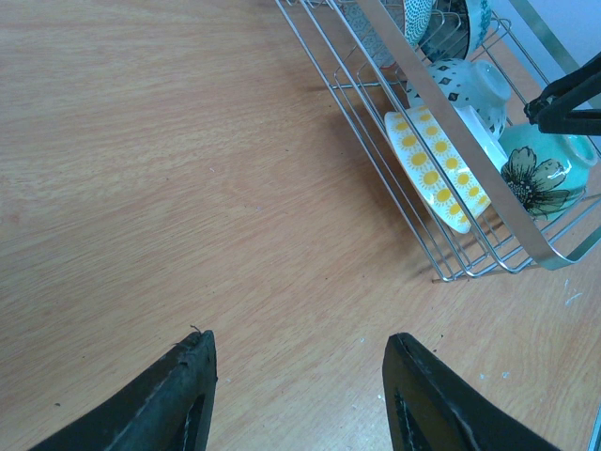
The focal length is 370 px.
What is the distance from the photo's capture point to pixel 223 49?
12.73 inches

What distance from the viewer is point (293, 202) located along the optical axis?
0.285 metres

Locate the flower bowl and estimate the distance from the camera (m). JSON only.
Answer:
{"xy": [540, 173], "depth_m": 0.365}

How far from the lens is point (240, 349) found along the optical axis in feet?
0.719

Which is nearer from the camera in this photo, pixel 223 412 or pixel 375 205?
pixel 223 412

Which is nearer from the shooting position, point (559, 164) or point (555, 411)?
point (555, 411)

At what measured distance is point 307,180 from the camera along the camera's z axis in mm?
302

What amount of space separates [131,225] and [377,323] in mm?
183

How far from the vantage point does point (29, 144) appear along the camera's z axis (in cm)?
21.3

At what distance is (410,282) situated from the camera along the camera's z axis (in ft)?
1.004

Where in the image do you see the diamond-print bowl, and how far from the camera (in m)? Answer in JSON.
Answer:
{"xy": [465, 85], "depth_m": 0.341}

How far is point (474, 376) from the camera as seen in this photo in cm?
29.5

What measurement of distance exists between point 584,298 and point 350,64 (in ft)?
1.249

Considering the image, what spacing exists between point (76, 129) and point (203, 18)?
6.61 inches

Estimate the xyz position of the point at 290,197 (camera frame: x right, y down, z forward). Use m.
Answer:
(-0.005, -0.019, 0.286)

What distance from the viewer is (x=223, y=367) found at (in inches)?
8.26

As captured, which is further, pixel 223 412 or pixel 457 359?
pixel 457 359

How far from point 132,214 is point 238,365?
111 mm

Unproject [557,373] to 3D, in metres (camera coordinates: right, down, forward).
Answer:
(0.245, 0.142, 0.343)

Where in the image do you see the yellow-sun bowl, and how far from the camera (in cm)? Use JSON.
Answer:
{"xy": [430, 178], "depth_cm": 26.8}
